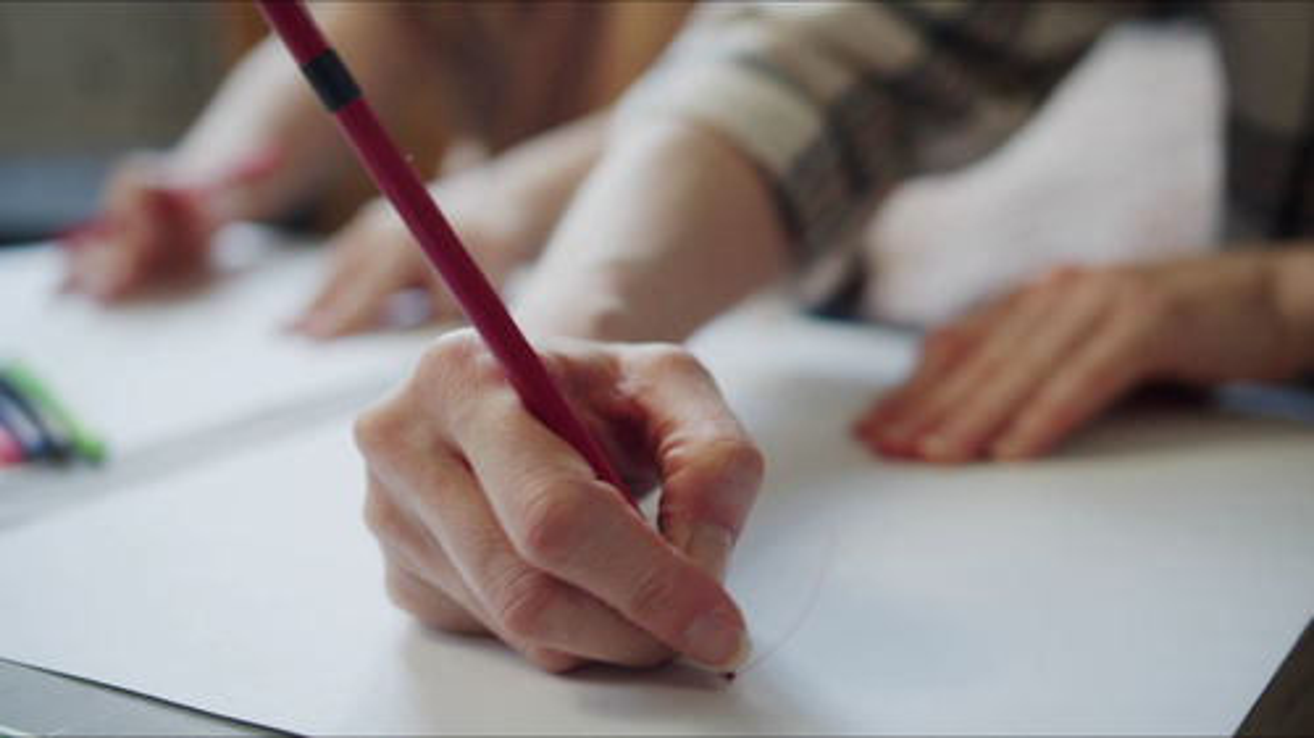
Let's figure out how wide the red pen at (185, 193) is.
0.9cm
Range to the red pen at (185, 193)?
67.6cm
